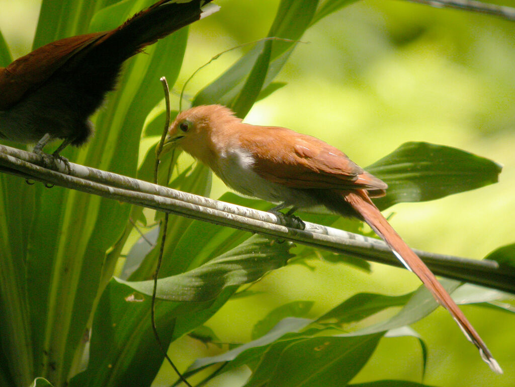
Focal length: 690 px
Q: the long broad leaf located at <220, 271> further than 100 cm from cam
Write 1 for yes and 0 for no.
A: 0
Q: Depth reading at the squirrel cuckoo located at <299, 182>, in cm?
A: approximately 68.4 cm
Q: What depth does the camera see the spot at <228, 145> at, in cm?
A: approximately 72.8 cm
Q: Can you tell if the spot at <107, 234> is more than 37 cm away from the camera? Write 1 for yes and 0 for no.
A: 1
Q: From the camera's point of view, which is nearer: the spot at <230, 95> or the spot at <126, 31>?
A: the spot at <126, 31>
Q: Based on this photo, what's the distance between the long broad leaf located at <220, 271> and the squirrel cuckoo located at <299, 182>, in cm?
A: approximately 11.9 cm
Q: Distance between the spot at <228, 145> and the spot at <107, 234> please
Measure in cm.
A: approximately 15.6 cm
